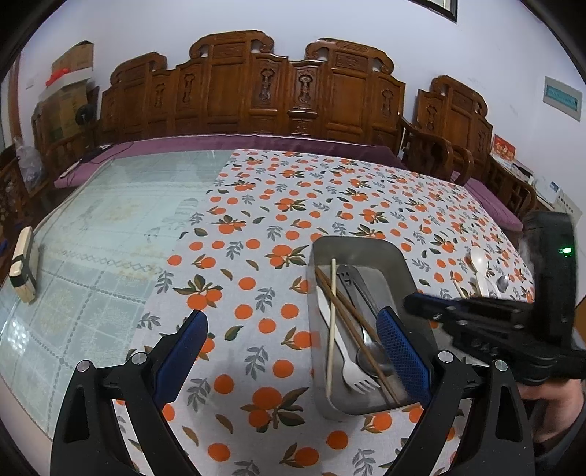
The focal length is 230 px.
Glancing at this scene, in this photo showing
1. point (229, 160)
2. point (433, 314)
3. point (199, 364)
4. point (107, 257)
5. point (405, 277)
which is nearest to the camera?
point (433, 314)

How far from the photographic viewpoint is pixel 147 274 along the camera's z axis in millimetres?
279

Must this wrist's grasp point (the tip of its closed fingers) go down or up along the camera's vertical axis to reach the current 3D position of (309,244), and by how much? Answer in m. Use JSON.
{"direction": "up", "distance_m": 0.042}

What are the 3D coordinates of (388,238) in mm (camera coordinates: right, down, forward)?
(172, -20, 380)

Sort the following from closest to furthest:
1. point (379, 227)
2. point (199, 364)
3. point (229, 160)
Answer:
1. point (199, 364)
2. point (379, 227)
3. point (229, 160)

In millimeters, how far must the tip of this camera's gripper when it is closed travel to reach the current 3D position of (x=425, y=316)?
118

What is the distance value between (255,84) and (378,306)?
1.301 meters

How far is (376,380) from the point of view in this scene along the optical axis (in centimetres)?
19.2

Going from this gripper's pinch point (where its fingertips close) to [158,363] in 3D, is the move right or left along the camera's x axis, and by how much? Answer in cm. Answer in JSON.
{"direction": "left", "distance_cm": 5.1}

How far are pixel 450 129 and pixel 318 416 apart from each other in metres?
1.659

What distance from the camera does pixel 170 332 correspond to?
0.722 ft

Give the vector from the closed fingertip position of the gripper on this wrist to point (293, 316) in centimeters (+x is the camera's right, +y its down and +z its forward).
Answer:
(0.1, 4.4, 12.5)

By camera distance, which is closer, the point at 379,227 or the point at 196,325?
the point at 196,325

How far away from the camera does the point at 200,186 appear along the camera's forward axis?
460 millimetres

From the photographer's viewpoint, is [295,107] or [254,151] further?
[295,107]

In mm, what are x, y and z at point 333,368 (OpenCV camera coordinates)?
(42, 125, 210)

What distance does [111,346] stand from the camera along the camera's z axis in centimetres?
19.1

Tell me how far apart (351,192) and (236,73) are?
1.112m

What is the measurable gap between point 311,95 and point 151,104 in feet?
3.403

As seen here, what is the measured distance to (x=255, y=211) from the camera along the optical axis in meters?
0.399

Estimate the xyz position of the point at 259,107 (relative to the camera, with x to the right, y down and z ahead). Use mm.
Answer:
(-186, -802, 1089)

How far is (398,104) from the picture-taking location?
1.035 meters

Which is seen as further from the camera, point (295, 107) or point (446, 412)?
point (295, 107)

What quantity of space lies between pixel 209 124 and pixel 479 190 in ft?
5.465

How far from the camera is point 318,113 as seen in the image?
1100mm

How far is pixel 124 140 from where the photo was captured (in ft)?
3.700

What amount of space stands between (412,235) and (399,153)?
36.98 inches
